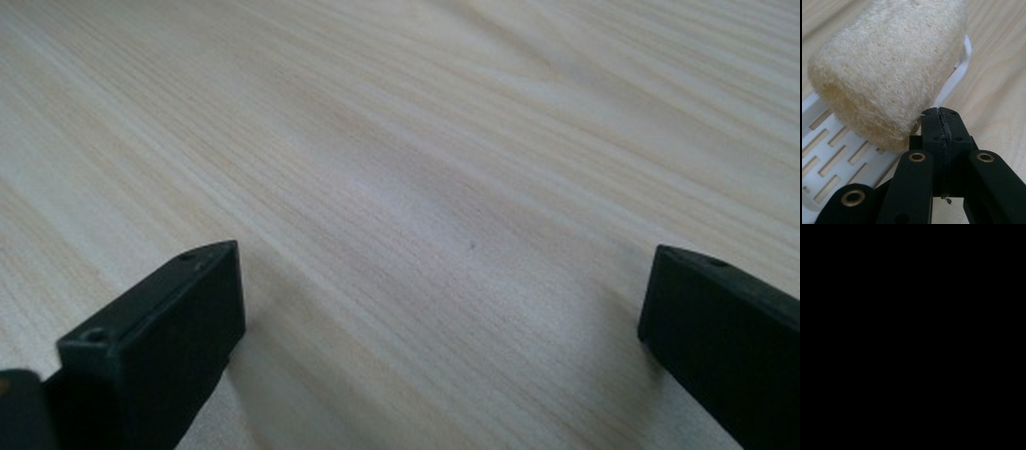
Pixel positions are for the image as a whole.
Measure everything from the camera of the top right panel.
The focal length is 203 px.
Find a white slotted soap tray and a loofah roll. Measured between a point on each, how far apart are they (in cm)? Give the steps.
White slotted soap tray: at (810, 154), depth: about 12.6 cm
Loofah roll: at (892, 65), depth: about 9.0 cm
Gap in the image plane: about 7.3 cm
Depth gap = 12.6 - 9.0 = 3.6 cm
Total distance = sqrt(gap in the image plane^2 + depth gap^2) = sqrt(7.3^2 + 3.6^2) = 8.1 cm
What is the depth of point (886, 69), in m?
0.089
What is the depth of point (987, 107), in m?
0.149
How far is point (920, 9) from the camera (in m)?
0.101
